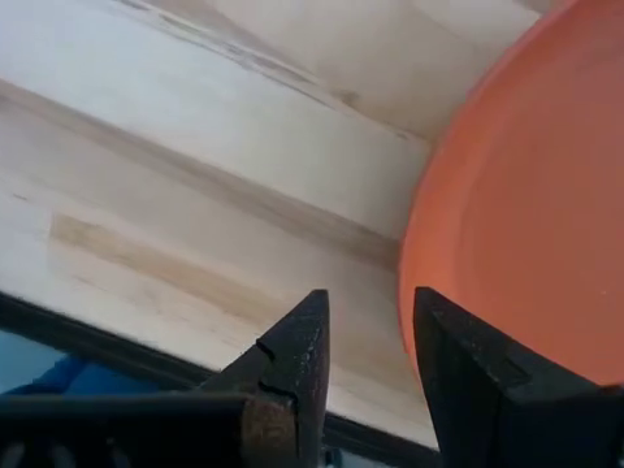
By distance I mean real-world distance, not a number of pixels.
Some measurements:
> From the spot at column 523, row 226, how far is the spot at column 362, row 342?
The direct distance between the spot at column 523, row 226 and the spot at column 362, row 342 works out to 83 mm.
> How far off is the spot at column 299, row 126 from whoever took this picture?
The camera is separated from the spot at column 299, row 126 by 152 mm.
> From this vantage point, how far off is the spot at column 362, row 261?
The depth of the spot at column 362, row 261 is 171 mm.
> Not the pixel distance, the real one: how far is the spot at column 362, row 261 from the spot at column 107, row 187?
The direct distance between the spot at column 362, row 261 and the spot at column 107, row 187 works out to 105 mm.
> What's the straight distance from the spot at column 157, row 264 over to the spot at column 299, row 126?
The spot at column 157, row 264 and the spot at column 299, row 126 are 85 mm apart.
